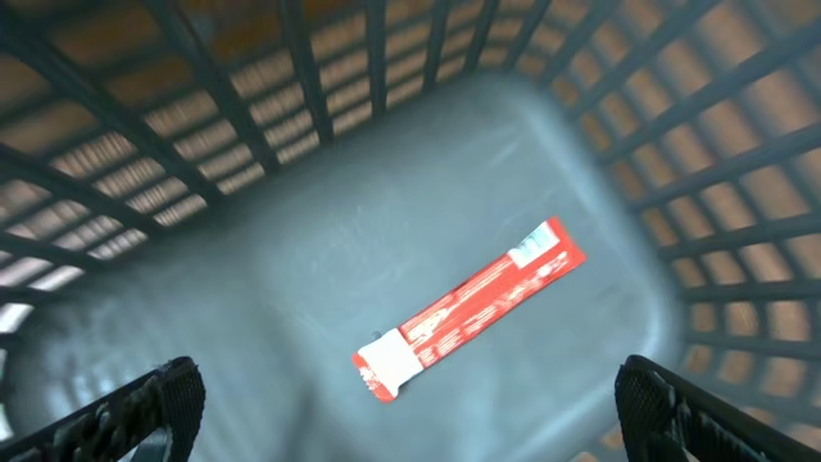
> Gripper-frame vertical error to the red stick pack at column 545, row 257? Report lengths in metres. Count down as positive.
0.058
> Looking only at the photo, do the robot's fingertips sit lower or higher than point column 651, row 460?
higher
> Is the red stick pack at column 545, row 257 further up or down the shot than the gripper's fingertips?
up
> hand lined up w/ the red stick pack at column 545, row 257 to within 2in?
no
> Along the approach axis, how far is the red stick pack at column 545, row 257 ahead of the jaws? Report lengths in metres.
0.159
